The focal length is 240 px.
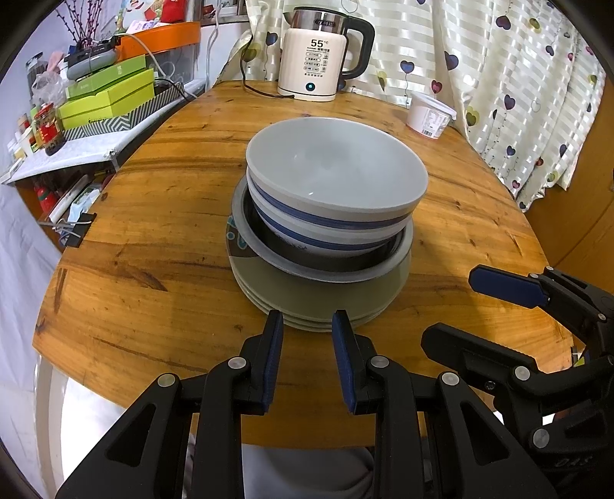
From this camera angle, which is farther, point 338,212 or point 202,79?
point 202,79

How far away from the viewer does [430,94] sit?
562 millimetres

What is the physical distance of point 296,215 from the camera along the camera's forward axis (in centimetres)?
11.1

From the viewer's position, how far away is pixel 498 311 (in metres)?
0.202

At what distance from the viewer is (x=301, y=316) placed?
0.144 metres

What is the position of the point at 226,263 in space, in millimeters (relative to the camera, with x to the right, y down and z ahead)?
(-67, 5, 194)

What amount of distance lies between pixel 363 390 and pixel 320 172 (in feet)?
0.435

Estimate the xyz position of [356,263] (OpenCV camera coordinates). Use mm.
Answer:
(31, 4, 142)

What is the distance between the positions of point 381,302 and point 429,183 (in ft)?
0.862

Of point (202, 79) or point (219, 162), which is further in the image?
point (202, 79)

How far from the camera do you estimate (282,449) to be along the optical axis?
0.120m

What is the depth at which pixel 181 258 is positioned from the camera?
0.190 metres

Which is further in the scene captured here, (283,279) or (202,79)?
(202,79)

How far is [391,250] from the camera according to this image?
0.145m

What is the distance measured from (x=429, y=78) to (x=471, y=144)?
0.974 feet

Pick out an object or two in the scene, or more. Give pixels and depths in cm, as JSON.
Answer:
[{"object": "grey-rimmed dark dish", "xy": [265, 253], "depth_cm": 12.8}, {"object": "cream electric kettle", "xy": [311, 58], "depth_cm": 36.9}, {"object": "white plastic tub", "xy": [430, 115], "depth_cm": 39.8}]

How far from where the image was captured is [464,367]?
0.073m

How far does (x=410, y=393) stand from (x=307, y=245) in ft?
0.293
